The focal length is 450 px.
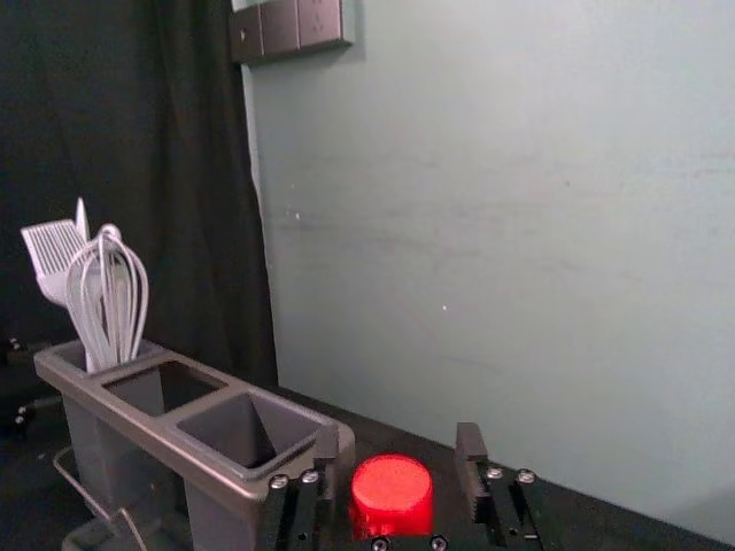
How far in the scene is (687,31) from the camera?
50.8 centimetres

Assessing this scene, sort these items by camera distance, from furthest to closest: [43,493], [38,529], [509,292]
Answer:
[509,292]
[43,493]
[38,529]

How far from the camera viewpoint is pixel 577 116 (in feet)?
1.922

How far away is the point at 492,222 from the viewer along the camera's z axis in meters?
0.679

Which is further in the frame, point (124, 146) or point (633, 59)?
point (124, 146)

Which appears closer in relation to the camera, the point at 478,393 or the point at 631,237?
the point at 631,237

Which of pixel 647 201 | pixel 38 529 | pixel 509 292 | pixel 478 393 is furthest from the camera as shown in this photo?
pixel 478 393

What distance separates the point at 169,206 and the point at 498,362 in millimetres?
661

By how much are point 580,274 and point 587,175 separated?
13.6 centimetres

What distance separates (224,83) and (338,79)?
0.235 meters

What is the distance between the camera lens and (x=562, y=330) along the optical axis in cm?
65.7

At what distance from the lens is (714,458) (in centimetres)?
58.5

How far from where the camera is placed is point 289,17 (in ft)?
2.464

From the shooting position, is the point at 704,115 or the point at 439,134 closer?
the point at 704,115

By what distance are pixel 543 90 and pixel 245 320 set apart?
2.267 feet

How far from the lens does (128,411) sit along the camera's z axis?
0.228m

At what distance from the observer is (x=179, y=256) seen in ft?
2.918

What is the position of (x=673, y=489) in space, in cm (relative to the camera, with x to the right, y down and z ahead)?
(42.4, 29.5, 62.0)

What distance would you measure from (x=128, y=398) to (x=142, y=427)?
65 mm

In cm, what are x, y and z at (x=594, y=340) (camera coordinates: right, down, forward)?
(32.2, 9.1, 63.6)

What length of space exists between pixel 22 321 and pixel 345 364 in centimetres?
56.5

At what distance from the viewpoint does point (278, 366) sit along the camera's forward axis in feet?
3.341

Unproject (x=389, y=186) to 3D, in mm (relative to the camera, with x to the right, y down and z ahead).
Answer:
(39, -151, 762)
